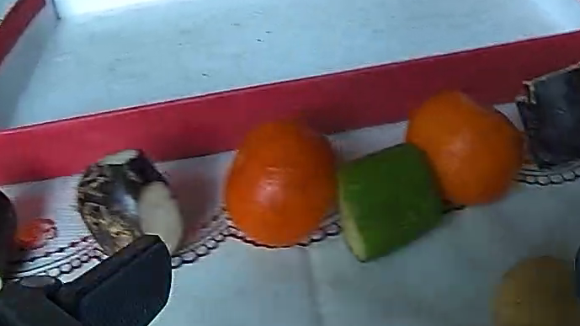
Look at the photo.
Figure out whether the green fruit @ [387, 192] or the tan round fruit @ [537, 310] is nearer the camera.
the tan round fruit
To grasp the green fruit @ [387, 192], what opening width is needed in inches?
Maybe 1.3in.
